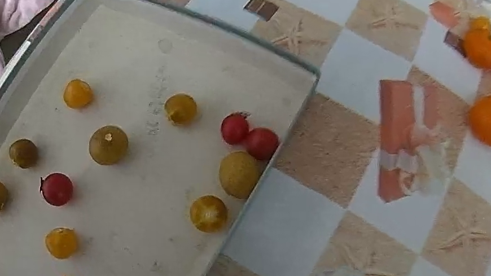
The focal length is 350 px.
One person says the yellow fruit at (241, 172) is left of the small red fruit at (56, 187) in the camera view; another says right. Which word did the mistaken person use: right or left?
=> Left
Would a block dropped immediately to the image-right of the yellow fruit at (241, 172) crowd the space between the yellow fruit at (241, 172) and the small red fruit at (56, 187)?
=> No
